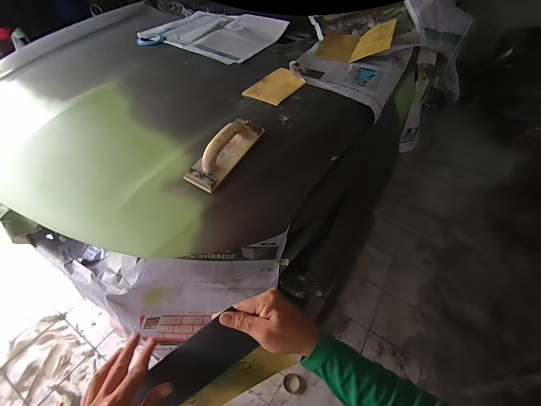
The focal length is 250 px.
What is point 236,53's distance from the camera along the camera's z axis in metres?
1.041

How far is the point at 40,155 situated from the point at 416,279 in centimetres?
201.8

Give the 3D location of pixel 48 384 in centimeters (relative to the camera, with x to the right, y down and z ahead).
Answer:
(-111.4, 90.9, 126.7)

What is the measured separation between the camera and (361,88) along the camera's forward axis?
0.867 meters

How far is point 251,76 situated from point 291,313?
83.9 centimetres

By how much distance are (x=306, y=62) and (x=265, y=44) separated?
10.63 inches

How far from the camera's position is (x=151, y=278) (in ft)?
2.188

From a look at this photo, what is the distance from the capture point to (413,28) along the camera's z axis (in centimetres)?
113.3

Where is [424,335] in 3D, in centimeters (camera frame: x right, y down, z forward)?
(93.2, 80.2, 153.3)

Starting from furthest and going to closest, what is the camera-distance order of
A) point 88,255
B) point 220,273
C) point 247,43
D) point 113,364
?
point 247,43 → point 88,255 → point 220,273 → point 113,364

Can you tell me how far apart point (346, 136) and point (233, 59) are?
1.926ft

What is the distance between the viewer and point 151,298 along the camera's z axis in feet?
2.283

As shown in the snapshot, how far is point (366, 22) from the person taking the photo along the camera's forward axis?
1.170m

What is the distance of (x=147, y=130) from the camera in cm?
71.0

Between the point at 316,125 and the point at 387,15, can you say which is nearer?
the point at 316,125

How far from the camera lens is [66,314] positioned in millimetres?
1491

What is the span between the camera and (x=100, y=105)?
766 millimetres

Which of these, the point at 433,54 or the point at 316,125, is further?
the point at 433,54

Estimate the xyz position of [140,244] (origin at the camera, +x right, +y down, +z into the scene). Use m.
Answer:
(-0.298, 0.095, 0.579)

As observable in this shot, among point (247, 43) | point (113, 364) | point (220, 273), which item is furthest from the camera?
point (247, 43)

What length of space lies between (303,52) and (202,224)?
876 mm

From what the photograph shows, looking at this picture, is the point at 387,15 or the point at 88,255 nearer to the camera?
the point at 88,255

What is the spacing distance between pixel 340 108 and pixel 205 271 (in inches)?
24.48
